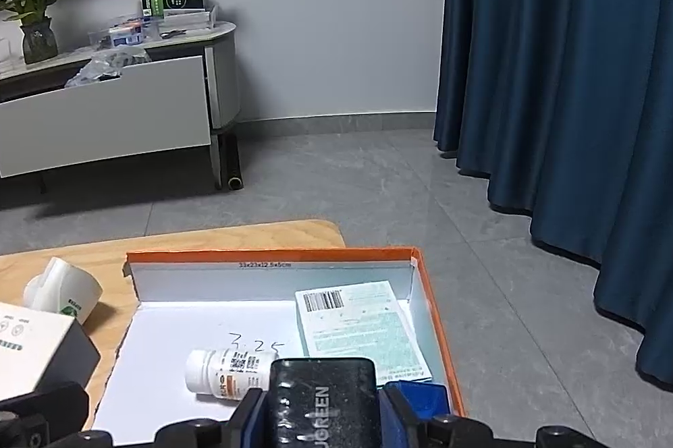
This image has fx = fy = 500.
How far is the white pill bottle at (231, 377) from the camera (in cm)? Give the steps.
Physical size ≈ 3.0 cm
Opposite edges: (231, 349), (231, 400)
Size in pixels = 400 - 349 = 51 px
Depth = focal length * physical size / size in pixels = 500 * 3.0 / 51 = 29.4 cm
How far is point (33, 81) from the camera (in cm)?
106.2
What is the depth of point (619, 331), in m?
0.853
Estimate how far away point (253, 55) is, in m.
1.447
